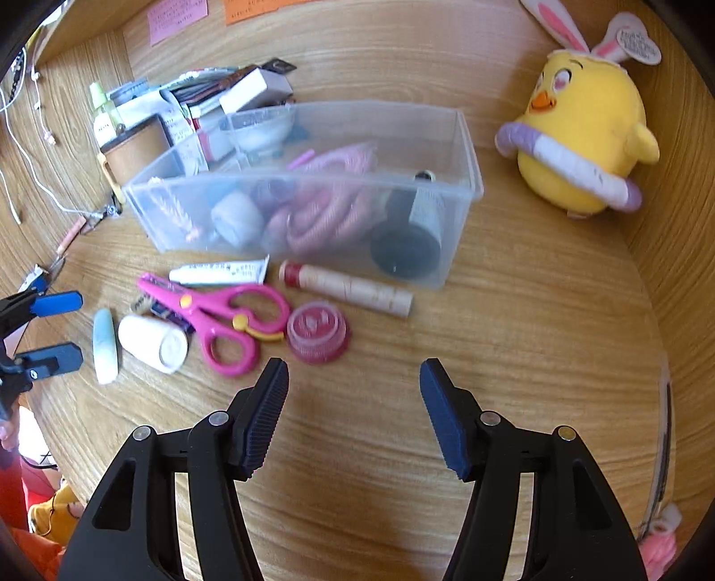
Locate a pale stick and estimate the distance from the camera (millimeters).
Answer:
[352,288], 156 millimeters

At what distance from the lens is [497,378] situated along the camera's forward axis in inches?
5.00

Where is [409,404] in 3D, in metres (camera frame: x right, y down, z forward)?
(0.028, 0.052, 0.125)

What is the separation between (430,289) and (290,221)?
0.093 m

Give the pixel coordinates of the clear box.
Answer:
(464,133)

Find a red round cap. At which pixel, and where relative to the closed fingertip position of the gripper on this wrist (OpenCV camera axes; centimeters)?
(318, 330), offset (-1.8, -1.9, 1.1)

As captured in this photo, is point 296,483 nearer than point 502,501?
No

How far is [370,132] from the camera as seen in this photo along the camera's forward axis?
0.232 m

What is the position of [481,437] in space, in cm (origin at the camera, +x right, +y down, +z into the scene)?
(3.8, 4.1, 6.8)

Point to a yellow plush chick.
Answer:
(581,133)

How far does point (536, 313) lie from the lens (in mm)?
148

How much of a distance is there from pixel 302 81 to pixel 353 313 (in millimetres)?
340

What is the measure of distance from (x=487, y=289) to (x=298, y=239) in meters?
0.123

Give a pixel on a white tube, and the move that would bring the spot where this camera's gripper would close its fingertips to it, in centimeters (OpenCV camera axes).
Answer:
(219, 272), offset (-9.2, -5.3, 4.5)

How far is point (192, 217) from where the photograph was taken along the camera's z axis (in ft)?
0.557

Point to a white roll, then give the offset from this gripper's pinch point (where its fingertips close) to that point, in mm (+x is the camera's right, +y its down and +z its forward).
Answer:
[151, 342], offset (-113, -11, -5)

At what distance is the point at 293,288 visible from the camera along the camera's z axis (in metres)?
0.174

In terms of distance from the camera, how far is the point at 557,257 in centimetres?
17.6

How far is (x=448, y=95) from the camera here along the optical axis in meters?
0.262

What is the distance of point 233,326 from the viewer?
0.155 metres

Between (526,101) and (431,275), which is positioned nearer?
(431,275)

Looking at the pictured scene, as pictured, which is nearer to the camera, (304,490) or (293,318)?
(304,490)

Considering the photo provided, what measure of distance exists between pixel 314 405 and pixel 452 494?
0.080 m
